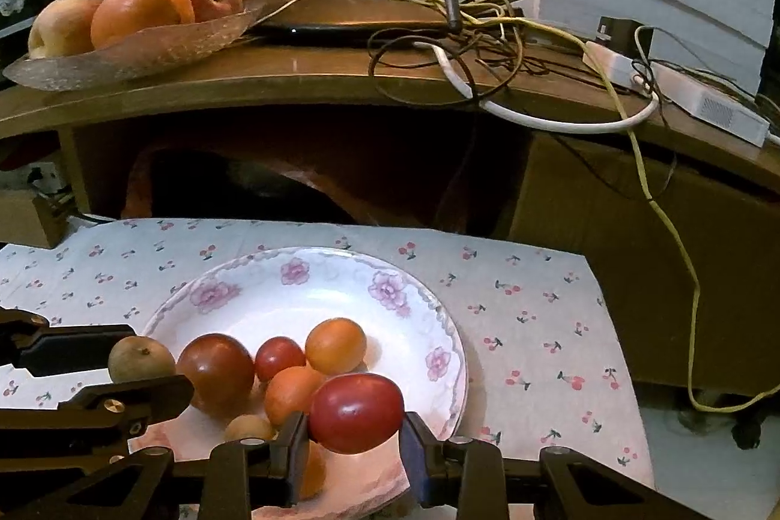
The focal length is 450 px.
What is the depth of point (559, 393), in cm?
23.9
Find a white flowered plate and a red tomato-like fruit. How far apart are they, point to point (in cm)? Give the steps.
White flowered plate: at (254, 299), depth ≈ 27.8 cm
Red tomato-like fruit: at (357, 410), depth ≈ 13.2 cm
Difference in the image plane ≈ 7.6 cm
Depth difference = 27.8 - 13.2 = 14.6 cm
Total distance = sqrt(difference in the image plane^2 + depth difference^2) = sqrt(7.6^2 + 14.6^2) = 16.5 cm
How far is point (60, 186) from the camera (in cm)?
36.4
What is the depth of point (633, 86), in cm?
33.5
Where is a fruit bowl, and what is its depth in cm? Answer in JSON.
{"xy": [157, 50], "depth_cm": 25.1}
